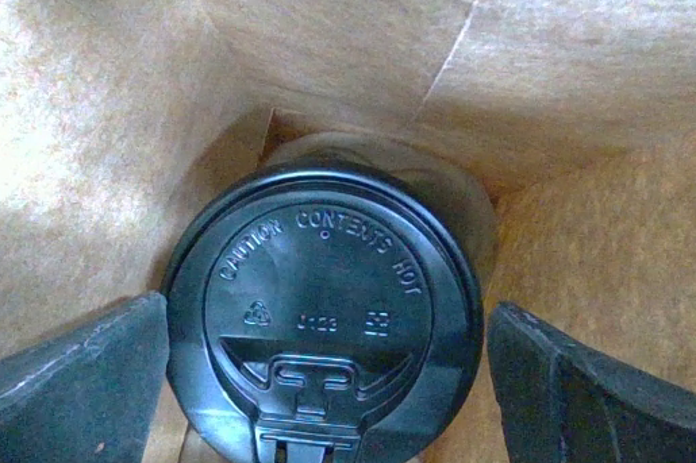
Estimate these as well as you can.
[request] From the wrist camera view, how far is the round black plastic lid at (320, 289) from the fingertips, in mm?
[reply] 7 millimetres away.
